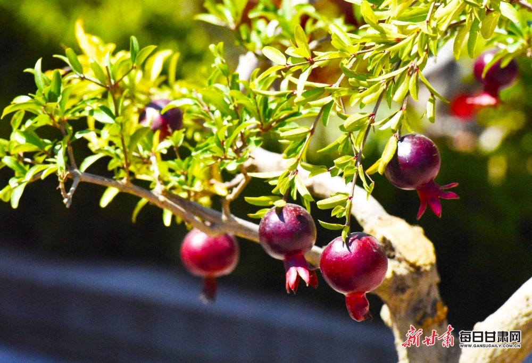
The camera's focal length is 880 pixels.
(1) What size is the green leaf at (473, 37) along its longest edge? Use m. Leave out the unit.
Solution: 0.025
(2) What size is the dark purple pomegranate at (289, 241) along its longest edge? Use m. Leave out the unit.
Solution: 0.055
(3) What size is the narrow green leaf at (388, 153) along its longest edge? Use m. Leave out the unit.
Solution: 0.026
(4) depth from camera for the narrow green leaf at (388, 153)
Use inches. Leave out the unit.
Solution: 21.8
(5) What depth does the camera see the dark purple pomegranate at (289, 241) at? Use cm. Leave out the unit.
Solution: 56.6
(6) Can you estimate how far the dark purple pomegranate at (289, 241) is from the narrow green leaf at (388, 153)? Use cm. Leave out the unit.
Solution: 8.4
